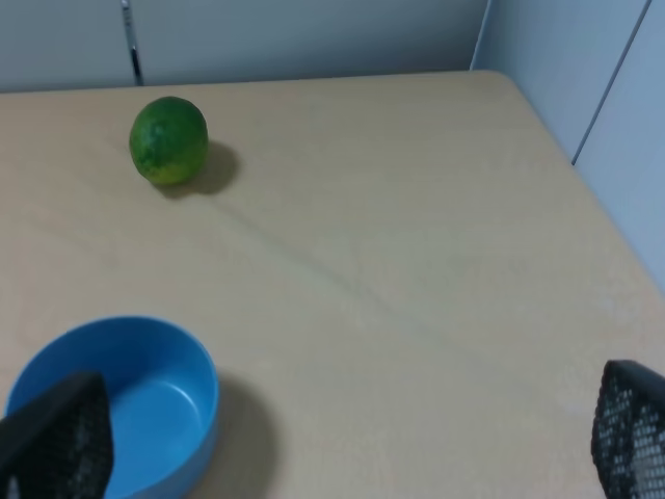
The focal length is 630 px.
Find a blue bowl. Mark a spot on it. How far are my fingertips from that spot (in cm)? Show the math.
Where the fingertips would meet: pixel (347, 408), depth ~ 12.0 cm
Blue bowl: pixel (157, 327), depth ~ 38.8 cm
Ahead = object depth - fingertip depth = 38.8 - 12.0 = 26.8 cm
Right of the fingertips ~ -11.1 cm
Down from the fingertips ~ 1.8 cm
Total distance = sqrt(ahead**2 + right**2 + down**2) = sqrt(26.8**2 + (-11.1)**2 + 1.8**2) = 29.1 cm
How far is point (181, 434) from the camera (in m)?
0.390
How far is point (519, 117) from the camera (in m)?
0.670
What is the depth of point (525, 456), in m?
0.407
